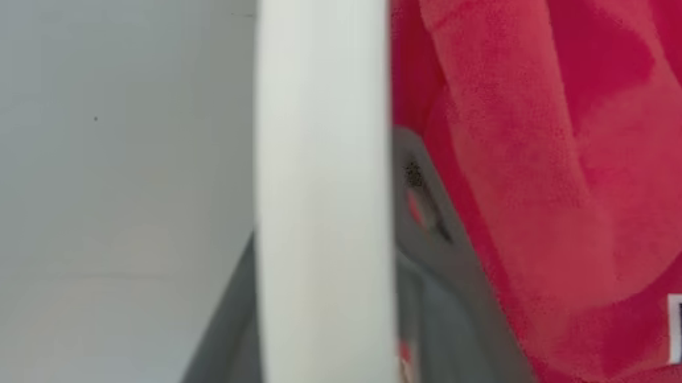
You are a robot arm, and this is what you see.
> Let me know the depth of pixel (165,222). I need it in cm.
22.7 centimeters
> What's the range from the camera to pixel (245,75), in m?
0.221 meters
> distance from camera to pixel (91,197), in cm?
22.5 centimeters
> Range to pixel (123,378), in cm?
23.4 centimeters
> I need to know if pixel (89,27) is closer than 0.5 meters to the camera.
yes
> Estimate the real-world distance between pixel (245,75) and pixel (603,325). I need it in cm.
13.6 centimeters
